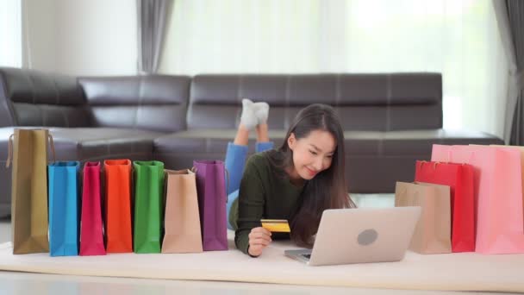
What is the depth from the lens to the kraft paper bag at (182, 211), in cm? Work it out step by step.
Edges: (180, 170), (182, 253)
Actual size parallel to the image plane ≈ 26.8 cm
Size in pixels = √((182 − 180)² + (253 − 170)²) = 83 px
Focal length ≈ 1170 px
Depth = focal length × actual size ÷ size in pixels = 1170 × 26.8 ÷ 83 = 377.8 cm
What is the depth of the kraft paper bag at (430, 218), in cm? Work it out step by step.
Edges: (422, 182), (422, 253)
Actual size parallel to the image plane ≈ 23.4 cm
Size in pixels = 253 − 182 = 71 px
Depth = focal length × actual size ÷ size in pixels = 1170 × 23.4 ÷ 71 = 385.6 cm
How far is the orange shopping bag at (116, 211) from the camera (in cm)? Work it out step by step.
Edges: (117, 159), (118, 253)
Actual size parallel to the image plane ≈ 30.4 cm
Size in pixels = √((118 − 117)² + (253 − 159)²) = 94 px
Depth = focal length × actual size ÷ size in pixels = 1170 × 30.4 ÷ 94 = 378.4 cm
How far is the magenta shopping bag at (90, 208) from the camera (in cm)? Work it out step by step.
Edges: (92, 162), (92, 255)
Actual size parallel to the image plane ≈ 30.0 cm
Size in pixels = 255 − 162 = 93 px
Depth = focal length × actual size ÷ size in pixels = 1170 × 30.0 ÷ 93 = 377.4 cm
